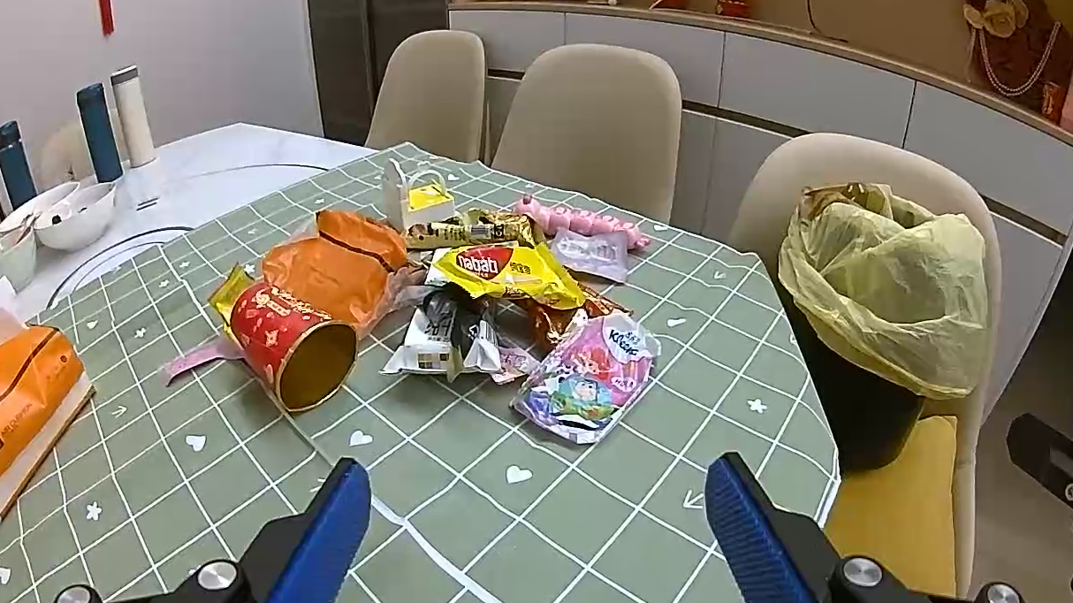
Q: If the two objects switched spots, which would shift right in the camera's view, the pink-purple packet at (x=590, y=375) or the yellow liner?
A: the pink-purple packet
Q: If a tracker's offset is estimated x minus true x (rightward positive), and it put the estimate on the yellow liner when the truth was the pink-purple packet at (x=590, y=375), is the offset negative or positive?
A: positive
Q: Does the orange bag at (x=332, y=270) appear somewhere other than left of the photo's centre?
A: no
